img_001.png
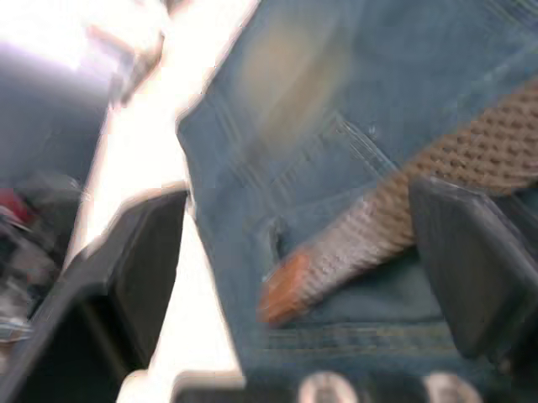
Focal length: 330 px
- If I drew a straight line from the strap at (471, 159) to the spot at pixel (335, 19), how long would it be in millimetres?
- about 174mm
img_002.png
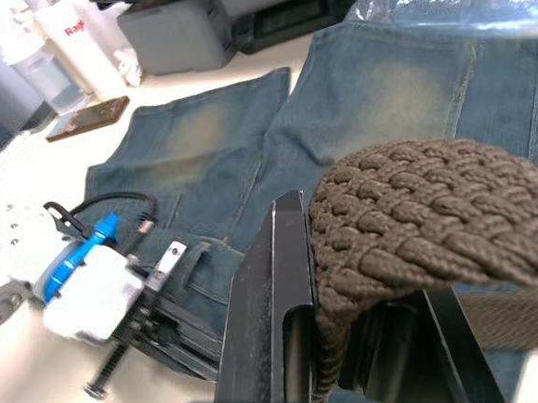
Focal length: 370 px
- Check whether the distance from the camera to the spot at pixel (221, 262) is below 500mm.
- yes
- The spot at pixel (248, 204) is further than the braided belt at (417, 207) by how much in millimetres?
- about 299mm
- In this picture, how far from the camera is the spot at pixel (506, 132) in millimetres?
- about 307mm
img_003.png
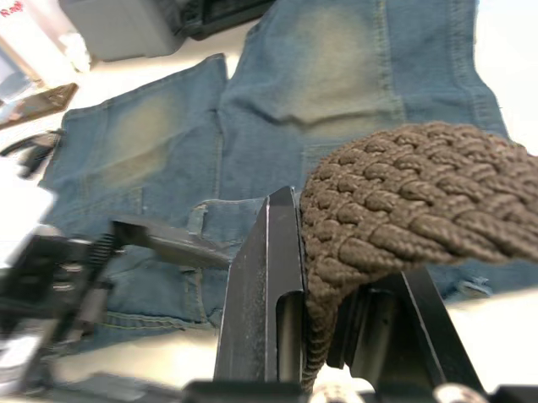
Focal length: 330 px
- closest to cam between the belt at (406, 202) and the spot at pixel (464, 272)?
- the belt at (406, 202)
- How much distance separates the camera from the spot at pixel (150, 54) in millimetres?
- about 545mm
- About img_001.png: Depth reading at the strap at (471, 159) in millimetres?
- about 104mm
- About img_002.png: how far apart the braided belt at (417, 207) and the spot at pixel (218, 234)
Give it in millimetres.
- about 299mm
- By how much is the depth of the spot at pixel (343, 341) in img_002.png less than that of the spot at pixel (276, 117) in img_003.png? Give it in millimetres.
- 269mm
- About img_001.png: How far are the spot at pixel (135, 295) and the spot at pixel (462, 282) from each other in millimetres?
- about 69mm
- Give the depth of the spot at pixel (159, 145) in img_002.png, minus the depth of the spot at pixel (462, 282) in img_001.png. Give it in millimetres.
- 434mm
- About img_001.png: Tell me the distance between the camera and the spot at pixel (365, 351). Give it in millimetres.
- about 131mm
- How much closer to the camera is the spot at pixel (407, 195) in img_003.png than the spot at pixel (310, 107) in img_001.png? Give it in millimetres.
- 163mm
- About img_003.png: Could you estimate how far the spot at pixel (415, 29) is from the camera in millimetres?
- about 328mm
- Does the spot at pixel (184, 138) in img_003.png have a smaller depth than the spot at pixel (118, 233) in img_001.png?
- no
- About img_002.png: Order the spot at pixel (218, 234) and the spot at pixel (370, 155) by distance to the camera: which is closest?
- the spot at pixel (370, 155)
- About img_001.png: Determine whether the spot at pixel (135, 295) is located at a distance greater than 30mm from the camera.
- yes
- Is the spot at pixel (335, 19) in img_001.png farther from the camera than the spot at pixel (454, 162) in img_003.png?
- yes
